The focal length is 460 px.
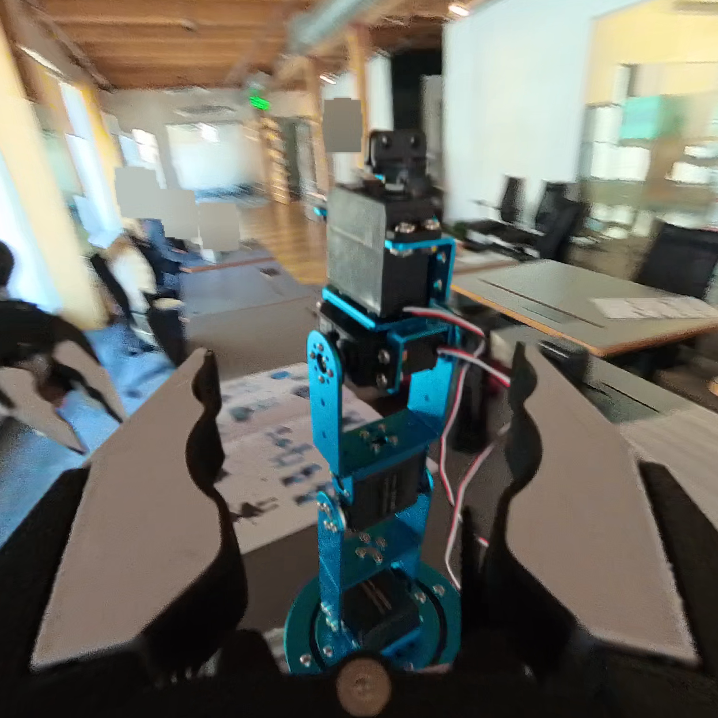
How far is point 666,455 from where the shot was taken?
0.540m

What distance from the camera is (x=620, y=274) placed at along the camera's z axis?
4924 millimetres

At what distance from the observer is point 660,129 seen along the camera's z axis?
14.090 feet

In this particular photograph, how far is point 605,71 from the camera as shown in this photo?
468.2 centimetres

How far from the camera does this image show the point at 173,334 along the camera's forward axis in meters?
1.846

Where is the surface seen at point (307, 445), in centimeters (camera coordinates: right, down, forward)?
(-6.8, 12.2, 62.0)

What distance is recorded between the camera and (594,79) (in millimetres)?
4818

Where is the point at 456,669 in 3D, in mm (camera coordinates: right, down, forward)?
(12, 37, 52)

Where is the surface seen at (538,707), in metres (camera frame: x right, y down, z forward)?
(0.019, 0.038, 0.046)

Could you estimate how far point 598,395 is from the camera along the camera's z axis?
68.7 cm

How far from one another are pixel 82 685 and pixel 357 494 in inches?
6.38

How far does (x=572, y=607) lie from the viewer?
0.060 metres

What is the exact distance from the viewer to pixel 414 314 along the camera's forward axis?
0.174 m
